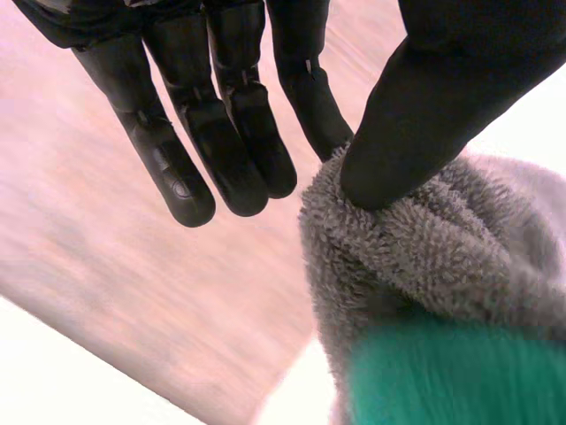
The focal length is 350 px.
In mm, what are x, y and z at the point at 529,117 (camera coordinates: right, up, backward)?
(300, 120, -420)

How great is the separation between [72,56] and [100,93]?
0.059m

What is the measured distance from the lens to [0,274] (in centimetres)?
46.0

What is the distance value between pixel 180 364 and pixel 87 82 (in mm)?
414

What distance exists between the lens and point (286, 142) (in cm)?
51.1

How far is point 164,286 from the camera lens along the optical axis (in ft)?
1.620

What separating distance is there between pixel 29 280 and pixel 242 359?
31.5 centimetres

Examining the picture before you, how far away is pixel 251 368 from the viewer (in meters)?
0.519

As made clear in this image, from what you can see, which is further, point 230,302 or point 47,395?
point 230,302

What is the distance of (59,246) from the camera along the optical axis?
470mm

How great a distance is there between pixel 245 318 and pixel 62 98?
1.295ft

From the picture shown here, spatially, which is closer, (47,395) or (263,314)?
(47,395)

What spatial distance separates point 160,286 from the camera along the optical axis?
493 millimetres

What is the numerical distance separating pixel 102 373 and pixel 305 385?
10.55 inches

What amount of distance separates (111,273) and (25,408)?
6.89 inches

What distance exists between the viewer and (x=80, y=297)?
0.477 m

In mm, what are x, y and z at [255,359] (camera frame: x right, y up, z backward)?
(-43, -217, -519)

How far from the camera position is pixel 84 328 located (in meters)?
0.480

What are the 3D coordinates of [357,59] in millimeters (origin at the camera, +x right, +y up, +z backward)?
(111, 235, -522)

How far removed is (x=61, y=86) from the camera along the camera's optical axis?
0.460 m
